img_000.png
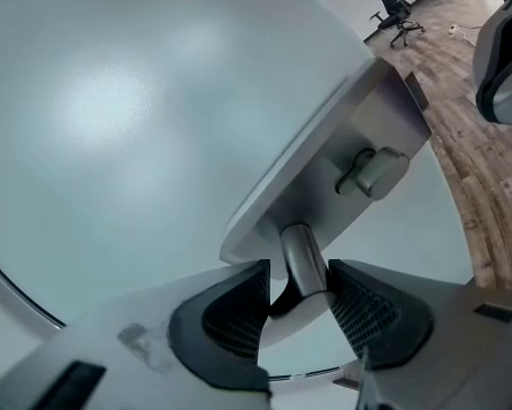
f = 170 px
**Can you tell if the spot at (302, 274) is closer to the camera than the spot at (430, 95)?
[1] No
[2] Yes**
2

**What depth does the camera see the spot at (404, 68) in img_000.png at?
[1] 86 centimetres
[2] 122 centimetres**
2

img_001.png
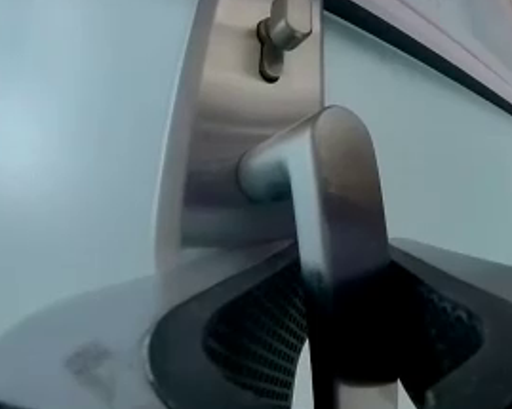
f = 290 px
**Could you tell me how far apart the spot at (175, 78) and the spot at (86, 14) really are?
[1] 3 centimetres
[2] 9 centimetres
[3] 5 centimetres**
3

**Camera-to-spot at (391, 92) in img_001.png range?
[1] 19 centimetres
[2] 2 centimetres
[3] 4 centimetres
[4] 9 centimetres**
1

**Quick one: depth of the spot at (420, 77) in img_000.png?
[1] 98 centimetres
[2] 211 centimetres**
1

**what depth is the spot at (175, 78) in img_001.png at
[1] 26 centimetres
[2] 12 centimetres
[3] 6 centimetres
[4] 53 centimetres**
2

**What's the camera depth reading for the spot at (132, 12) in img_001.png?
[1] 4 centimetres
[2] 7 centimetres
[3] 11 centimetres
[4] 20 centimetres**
3

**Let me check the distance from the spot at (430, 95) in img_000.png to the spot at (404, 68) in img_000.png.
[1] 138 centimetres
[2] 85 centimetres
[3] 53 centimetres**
2

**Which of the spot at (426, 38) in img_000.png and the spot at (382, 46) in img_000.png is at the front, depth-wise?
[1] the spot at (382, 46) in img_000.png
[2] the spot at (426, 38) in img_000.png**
2

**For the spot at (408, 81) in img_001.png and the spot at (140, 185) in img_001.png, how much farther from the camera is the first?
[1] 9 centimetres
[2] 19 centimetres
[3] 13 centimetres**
1

